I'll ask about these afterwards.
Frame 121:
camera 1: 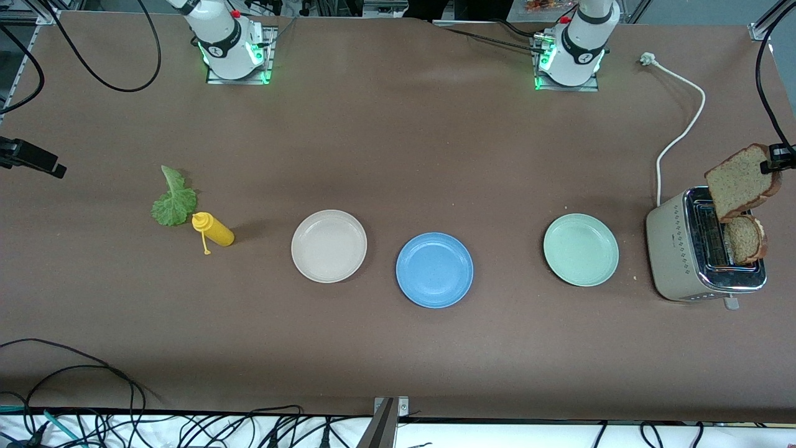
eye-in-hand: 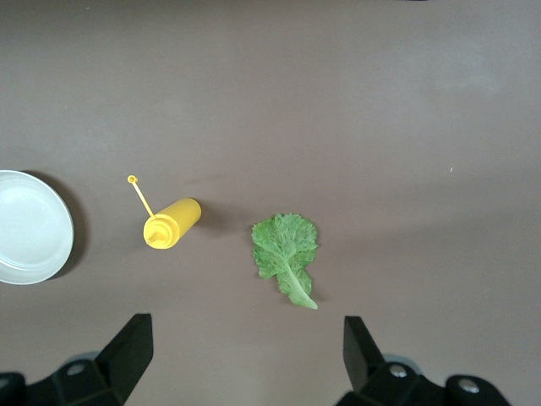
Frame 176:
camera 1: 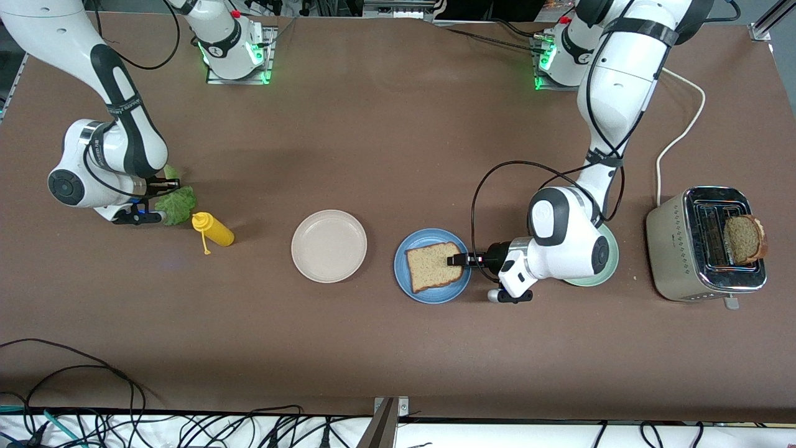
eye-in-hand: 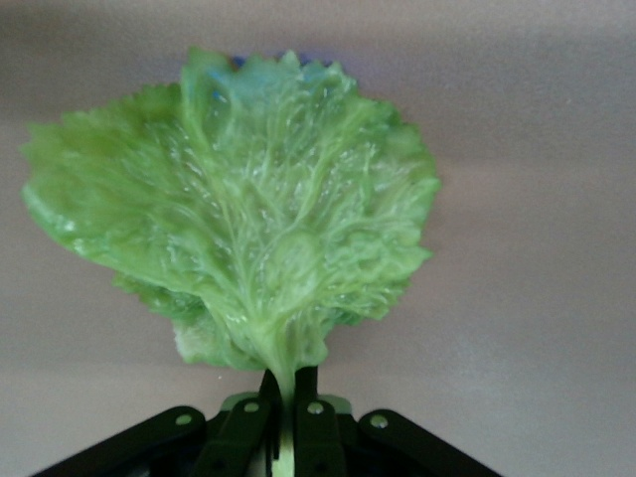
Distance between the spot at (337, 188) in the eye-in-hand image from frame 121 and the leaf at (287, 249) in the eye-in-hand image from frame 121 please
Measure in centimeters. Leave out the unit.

13.3

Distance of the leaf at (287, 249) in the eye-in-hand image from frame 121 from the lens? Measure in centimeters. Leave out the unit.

55.1

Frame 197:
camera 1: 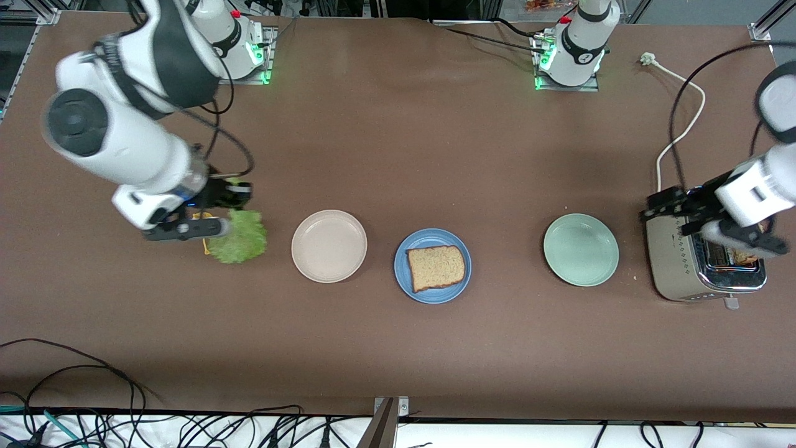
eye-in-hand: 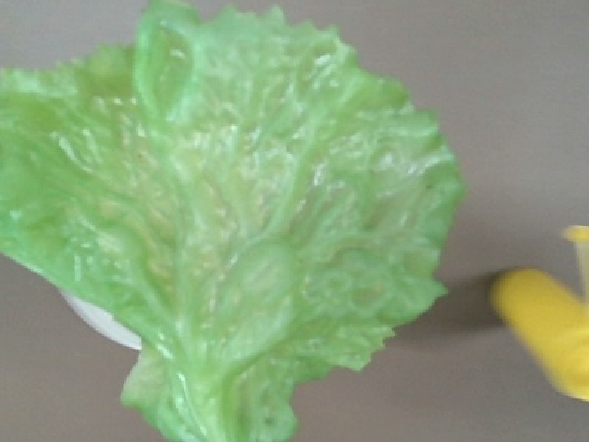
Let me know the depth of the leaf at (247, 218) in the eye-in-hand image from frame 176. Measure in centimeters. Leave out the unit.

10.3

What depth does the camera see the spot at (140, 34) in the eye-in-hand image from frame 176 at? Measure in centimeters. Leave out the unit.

10.0

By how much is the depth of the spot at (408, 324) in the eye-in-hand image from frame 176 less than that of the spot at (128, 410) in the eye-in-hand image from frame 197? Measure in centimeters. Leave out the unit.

34.9

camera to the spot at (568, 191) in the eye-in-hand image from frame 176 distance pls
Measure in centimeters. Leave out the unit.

12.1

